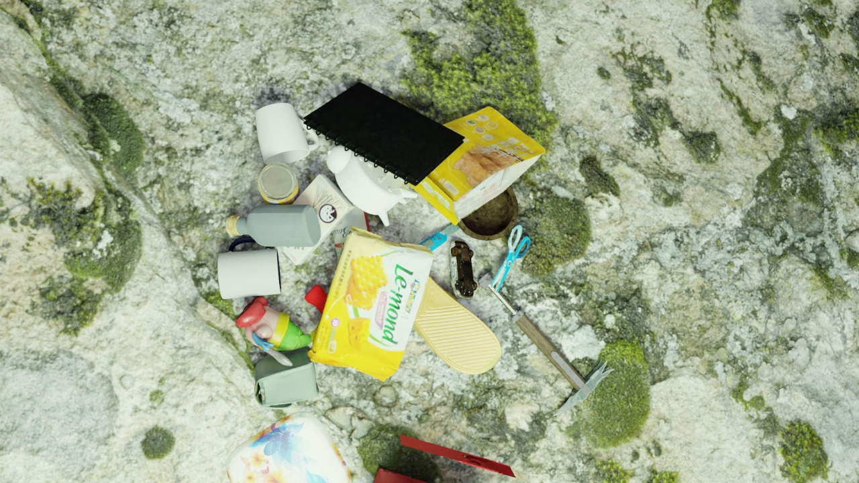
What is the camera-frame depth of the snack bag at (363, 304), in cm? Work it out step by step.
Edge pixels: (379, 236), (337, 366)
Actual size across the view ≈ 23.3 cm
Size in pixels = √((379 - 337)² + (366 - 236)²) = 137 px
Focal length ≈ 620 px
Distance from the camera = focal length · actual size / size in pixels = 620 · 23.3 / 137 = 105.4 cm
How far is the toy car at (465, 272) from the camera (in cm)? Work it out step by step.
Edge pixels: (461, 240), (464, 298)
Actual size across the view ≈ 10.9 cm
Size in pixels = √((464 - 461)² + (298 - 240)²) = 58 px
Distance from the camera = focal length · actual size / size in pixels = 620 · 10.9 / 58 = 116.5 cm
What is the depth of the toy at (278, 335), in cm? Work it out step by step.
Edge pixels: (251, 301), (310, 347)
Actual size across the view ≈ 12.7 cm
Size in pixels = √((310 - 251)² + (347 - 301)²) = 75 px
Distance from the camera = focal length · actual size / size in pixels = 620 · 12.7 / 75 = 105.0 cm
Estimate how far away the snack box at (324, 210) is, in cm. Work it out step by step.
Edge pixels: (338, 187), (281, 251)
Actual size across the view ≈ 14.8 cm
Size in pixels = √((338 - 281)² + (251 - 187)²) = 86 px
Distance from the camera = focal length · actual size / size in pixels = 620 · 14.8 / 86 = 106.7 cm
